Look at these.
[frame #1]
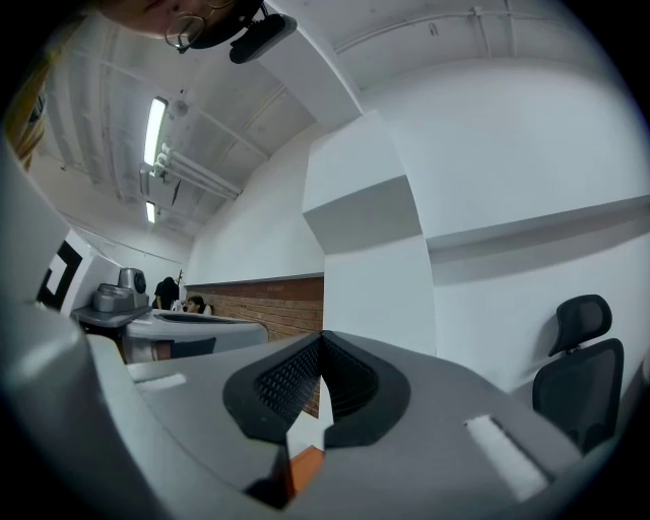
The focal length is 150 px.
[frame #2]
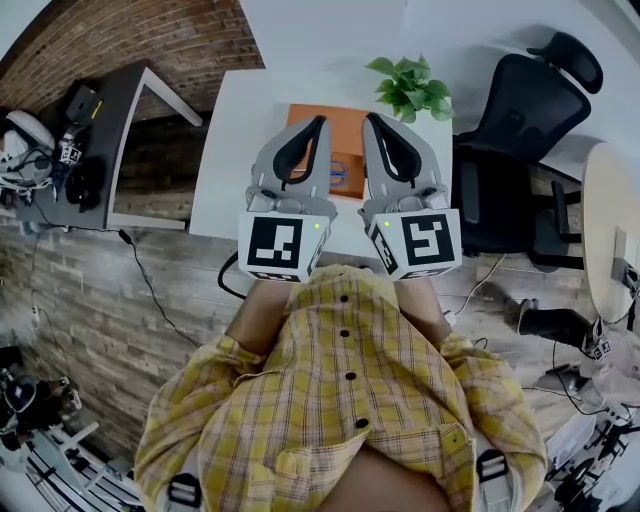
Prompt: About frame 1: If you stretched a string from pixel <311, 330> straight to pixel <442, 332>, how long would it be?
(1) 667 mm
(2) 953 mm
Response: 1

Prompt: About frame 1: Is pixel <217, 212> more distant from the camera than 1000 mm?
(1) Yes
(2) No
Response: 1

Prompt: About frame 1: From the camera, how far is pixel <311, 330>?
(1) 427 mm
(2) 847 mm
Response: 2

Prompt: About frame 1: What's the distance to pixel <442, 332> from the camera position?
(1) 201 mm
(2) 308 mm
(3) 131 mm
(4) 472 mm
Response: 4

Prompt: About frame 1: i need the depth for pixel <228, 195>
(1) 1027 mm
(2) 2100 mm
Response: 2

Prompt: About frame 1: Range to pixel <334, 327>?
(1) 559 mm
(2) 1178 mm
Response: 1

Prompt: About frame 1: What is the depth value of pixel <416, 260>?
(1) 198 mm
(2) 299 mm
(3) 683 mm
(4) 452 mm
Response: 4

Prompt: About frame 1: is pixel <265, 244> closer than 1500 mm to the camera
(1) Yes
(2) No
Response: 1

